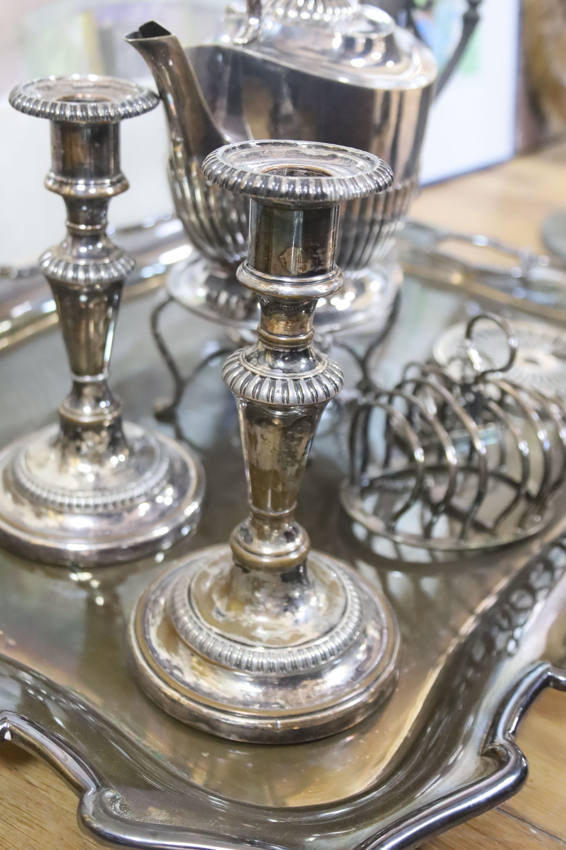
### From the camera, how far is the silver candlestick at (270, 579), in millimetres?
651 millimetres.

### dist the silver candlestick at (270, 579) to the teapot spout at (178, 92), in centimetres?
26.4 centimetres.

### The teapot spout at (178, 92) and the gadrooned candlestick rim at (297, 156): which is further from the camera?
The teapot spout.

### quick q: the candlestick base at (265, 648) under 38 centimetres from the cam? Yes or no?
No.

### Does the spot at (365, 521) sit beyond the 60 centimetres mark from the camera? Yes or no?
Yes.

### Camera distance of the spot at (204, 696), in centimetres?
62.7 centimetres.

